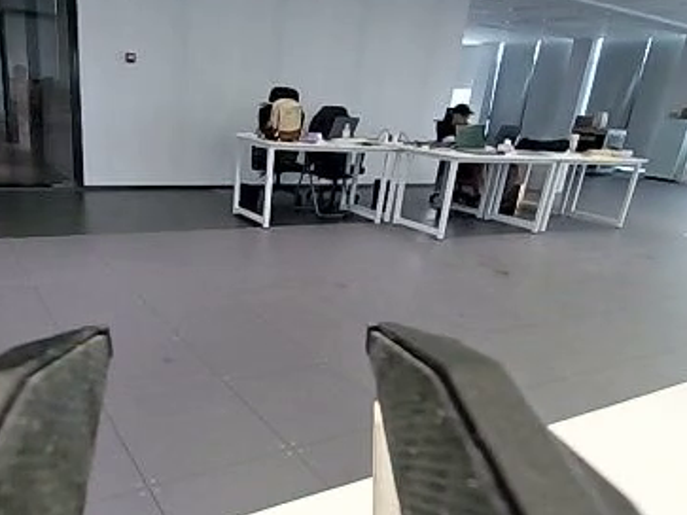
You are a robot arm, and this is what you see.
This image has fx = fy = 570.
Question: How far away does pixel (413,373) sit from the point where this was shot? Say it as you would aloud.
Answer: three inches

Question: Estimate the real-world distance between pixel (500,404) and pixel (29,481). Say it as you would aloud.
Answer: two inches

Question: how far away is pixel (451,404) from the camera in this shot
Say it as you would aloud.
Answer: three inches

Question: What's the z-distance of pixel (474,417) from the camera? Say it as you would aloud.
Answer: three inches

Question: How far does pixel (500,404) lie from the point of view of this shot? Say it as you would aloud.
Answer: three inches

